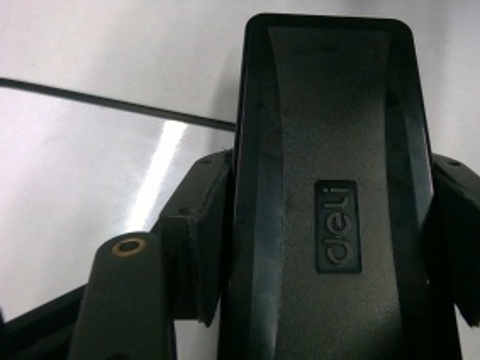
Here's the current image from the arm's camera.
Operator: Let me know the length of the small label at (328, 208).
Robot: 0.8 inches.
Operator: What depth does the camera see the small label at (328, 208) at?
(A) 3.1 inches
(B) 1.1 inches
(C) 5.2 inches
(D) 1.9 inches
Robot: (A)
